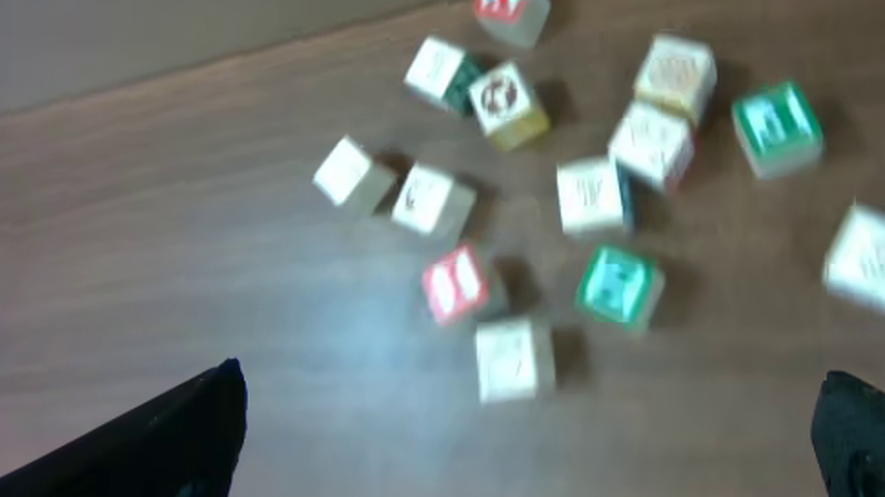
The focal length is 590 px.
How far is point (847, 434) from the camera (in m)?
0.086
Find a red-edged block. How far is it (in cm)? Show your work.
Pixel: (459, 281)
Edge pixels: (431, 303), (494, 271)
Size in the image = √((494 − 431)² + (303 − 271)²) = 71 px
Physical size ≈ 3.6 cm
Depth = focal length × physical size / size in the image = 590 × 3.6 / 71 = 29.9 cm
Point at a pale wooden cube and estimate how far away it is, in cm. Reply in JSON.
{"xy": [882, 255], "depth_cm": 23.4}
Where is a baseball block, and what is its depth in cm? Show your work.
Pixel: (508, 110)
Edge pixels: (490, 73), (524, 141)
Size in the image = √((524 − 490)² + (141 − 73)²) = 76 px
Physical size ≈ 4.2 cm
Depth = focal length × physical size / size in the image = 590 × 4.2 / 76 = 32.6 cm
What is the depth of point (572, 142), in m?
0.329
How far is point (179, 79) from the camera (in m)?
0.469
